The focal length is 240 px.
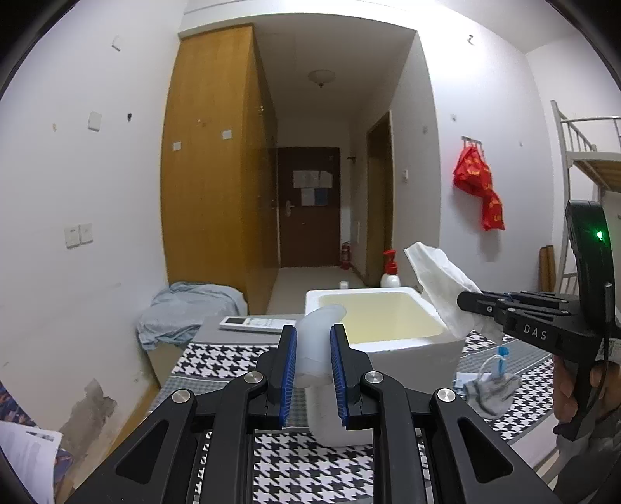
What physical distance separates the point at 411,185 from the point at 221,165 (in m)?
1.44

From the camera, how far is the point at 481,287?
5.011 ft

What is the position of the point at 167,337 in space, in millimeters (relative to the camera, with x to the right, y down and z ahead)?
(-739, 342, 1025)

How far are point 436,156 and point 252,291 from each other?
162.7 centimetres

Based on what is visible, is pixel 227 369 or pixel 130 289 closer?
pixel 227 369

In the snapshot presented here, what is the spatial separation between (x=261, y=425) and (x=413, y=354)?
191 mm

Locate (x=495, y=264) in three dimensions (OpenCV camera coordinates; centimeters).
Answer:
(145.4, -4.3, 148.8)

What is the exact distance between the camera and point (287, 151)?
11.948 feet

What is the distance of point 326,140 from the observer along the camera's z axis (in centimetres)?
361.7

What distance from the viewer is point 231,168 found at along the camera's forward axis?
52.33 inches

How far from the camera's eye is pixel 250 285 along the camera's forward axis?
65.33 inches

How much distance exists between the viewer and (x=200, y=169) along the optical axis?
1311mm

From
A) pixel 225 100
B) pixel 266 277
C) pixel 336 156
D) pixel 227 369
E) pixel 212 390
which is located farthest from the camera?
pixel 336 156

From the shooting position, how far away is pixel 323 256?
162.41 inches

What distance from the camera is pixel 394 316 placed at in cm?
36.9

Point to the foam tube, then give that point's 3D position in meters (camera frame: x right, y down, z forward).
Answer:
(316, 341), at (0.002, 0.036, 0.116)

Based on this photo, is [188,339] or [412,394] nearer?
[412,394]

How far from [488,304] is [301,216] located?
3889 millimetres
